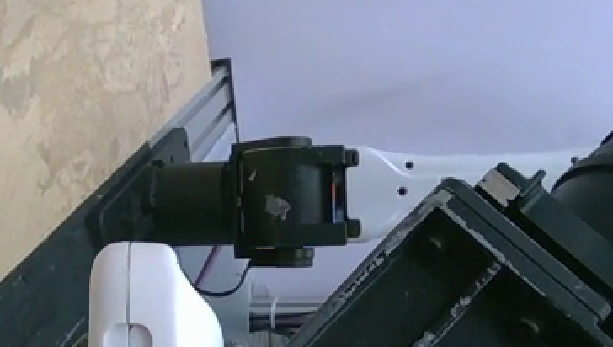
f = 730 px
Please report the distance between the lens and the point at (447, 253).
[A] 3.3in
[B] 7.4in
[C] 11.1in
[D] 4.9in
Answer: [B]
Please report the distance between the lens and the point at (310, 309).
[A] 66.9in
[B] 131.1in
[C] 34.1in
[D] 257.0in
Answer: [C]
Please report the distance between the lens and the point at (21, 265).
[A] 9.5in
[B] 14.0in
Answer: [B]
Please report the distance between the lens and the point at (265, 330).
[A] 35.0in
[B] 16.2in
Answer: [A]
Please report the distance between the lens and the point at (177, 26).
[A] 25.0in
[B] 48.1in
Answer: [A]
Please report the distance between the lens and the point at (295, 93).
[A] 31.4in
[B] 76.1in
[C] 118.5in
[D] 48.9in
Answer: [A]
